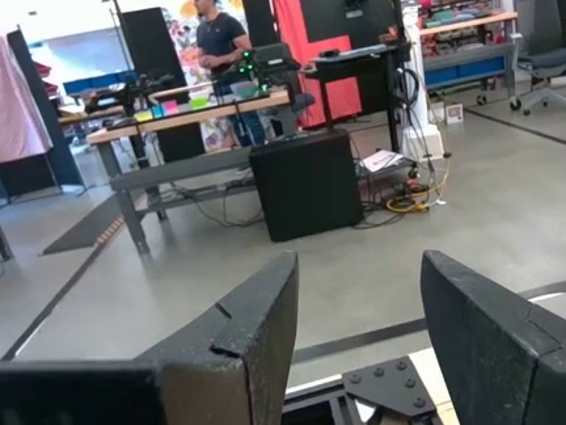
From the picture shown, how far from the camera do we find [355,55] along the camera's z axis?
108.86 inches

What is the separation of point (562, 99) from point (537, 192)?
2094mm

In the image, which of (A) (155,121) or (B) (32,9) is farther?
(B) (32,9)

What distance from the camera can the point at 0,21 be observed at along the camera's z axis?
4566 millimetres

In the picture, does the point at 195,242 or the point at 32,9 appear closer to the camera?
the point at 195,242

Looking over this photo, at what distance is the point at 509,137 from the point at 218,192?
2.510 meters

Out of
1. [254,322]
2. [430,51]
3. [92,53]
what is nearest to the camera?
[254,322]

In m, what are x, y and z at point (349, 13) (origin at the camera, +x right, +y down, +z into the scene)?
(0.437, -1.308, 2.735)

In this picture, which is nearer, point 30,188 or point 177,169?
point 177,169

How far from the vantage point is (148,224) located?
3388 millimetres

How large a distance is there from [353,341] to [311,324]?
232 mm

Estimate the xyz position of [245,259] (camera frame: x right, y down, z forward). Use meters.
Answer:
(-0.209, 0.269, 2.526)

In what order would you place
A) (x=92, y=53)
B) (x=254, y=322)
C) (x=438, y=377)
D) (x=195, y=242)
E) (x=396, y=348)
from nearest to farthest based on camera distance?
(x=254, y=322)
(x=438, y=377)
(x=396, y=348)
(x=195, y=242)
(x=92, y=53)

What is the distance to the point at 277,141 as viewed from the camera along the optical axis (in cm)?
264.7

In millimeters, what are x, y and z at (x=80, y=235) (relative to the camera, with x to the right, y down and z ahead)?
(-1544, 174, 3461)

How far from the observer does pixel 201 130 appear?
10.034ft

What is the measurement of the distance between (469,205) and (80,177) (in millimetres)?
3849

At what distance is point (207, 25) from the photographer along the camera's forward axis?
367.9cm

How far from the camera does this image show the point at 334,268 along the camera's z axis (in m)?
2.197

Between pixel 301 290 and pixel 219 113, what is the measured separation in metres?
1.184

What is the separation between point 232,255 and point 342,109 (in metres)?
2.612

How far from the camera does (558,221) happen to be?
2.089 meters

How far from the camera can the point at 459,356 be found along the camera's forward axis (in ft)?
0.266
